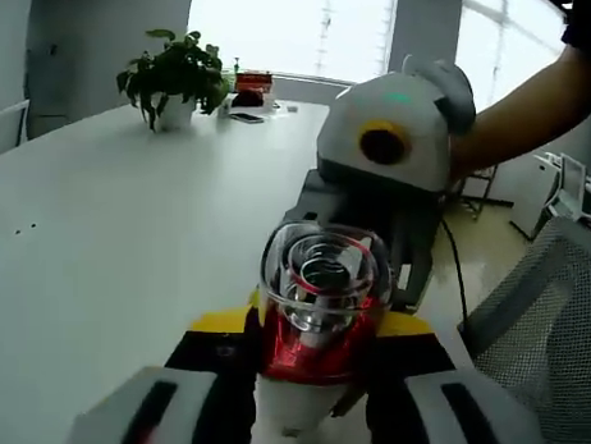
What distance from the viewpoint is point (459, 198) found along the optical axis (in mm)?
2499

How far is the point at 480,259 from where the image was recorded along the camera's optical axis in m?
1.64

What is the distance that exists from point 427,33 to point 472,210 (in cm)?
178.1

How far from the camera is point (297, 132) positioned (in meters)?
0.92

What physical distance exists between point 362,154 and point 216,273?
0.23 m

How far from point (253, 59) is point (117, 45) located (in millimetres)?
1450

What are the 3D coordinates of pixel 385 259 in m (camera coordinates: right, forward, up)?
(0.033, 0.095, -0.014)

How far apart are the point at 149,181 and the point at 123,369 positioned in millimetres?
383

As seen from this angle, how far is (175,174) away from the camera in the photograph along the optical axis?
0.51m

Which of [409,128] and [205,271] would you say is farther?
[205,271]

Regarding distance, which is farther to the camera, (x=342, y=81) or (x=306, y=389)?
(x=342, y=81)

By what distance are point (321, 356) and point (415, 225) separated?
10.2 centimetres

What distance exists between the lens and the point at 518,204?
2.14 meters

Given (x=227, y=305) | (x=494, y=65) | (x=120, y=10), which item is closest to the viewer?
(x=227, y=305)

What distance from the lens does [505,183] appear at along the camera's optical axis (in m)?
2.37

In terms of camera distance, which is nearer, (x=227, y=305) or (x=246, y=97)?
(x=227, y=305)

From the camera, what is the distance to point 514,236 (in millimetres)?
1942

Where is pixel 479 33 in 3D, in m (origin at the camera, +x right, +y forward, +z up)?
(1.788, 1.684, 1.777)

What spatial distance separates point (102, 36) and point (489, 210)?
14.670 ft

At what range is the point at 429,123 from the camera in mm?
111

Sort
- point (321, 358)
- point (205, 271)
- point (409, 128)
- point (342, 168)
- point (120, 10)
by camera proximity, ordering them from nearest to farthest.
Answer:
point (321, 358), point (409, 128), point (342, 168), point (205, 271), point (120, 10)

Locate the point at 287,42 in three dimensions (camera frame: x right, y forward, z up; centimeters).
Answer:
(-9.1, 192.2, 150.1)

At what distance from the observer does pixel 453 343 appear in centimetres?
22.8
